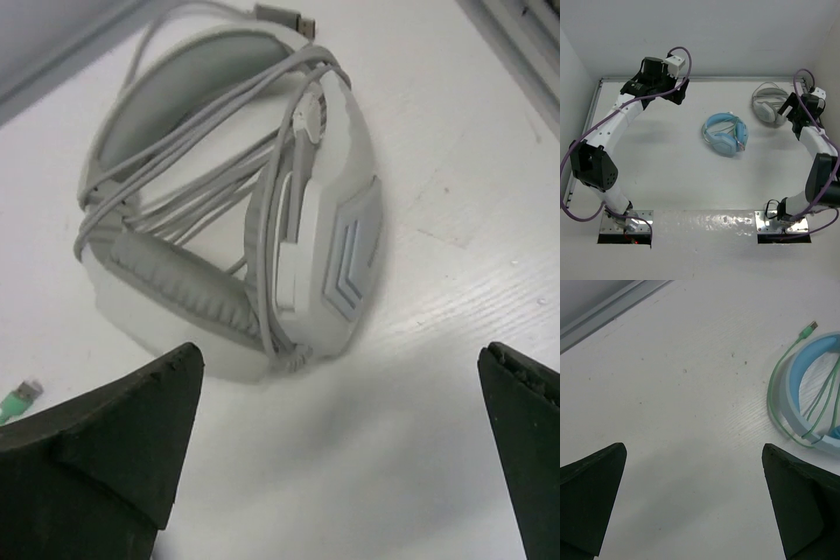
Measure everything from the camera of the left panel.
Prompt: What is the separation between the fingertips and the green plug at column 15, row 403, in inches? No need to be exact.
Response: 12 in

